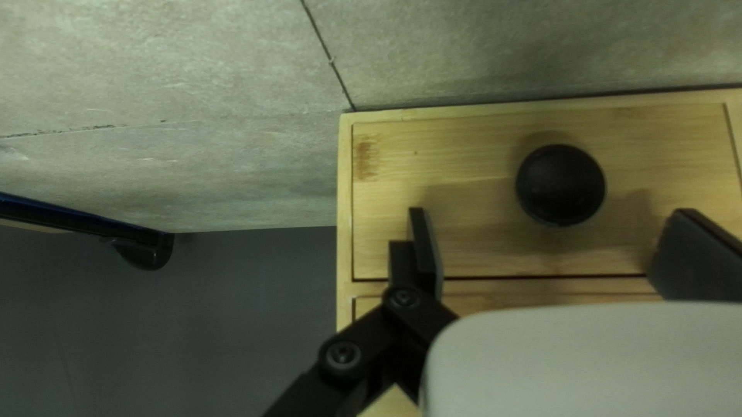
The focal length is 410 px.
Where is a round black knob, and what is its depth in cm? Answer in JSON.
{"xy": [560, 183], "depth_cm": 15.7}
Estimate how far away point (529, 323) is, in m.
0.077
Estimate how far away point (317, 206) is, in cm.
39.2
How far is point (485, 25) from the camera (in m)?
0.135
